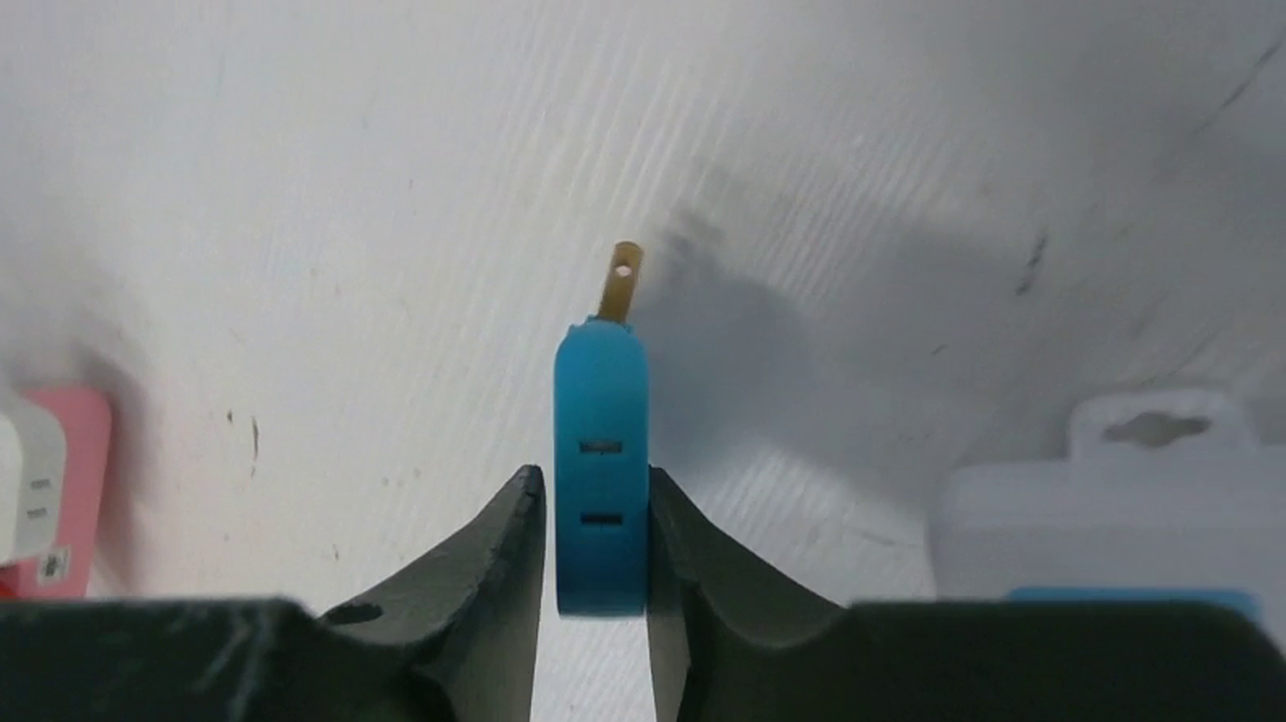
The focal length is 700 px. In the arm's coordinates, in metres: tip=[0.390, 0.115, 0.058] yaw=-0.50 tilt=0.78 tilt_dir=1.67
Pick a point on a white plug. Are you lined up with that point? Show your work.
White plug: pixel (0, 476)
Where the gripper would land if it went straight down: (671, 428)
Error right in the image ≈ -0.258 m
Error up in the image ≈ -0.044 m
Image right, in the arm's axes = (cos(yaw), sin(yaw)) = (cos(-0.50), sin(-0.50)) = (0.878, -0.479)
Image up, in the arm's axes = (-sin(yaw), cos(yaw)) = (0.479, 0.878)
Move = error right × image right + error up × image up = -0.258 × (0.878, -0.479) + (-0.044) × (0.479, 0.878) = (-0.248, 0.085) m
Goal = tip + move = (0.390, 0.115) + (-0.248, 0.085) = (0.142, 0.200) m
Length of the move = √((-0.248)² + 0.085²) = 0.262 m
Lined up (within 0.02 m)? 0.262 ≥ 0.02, so no
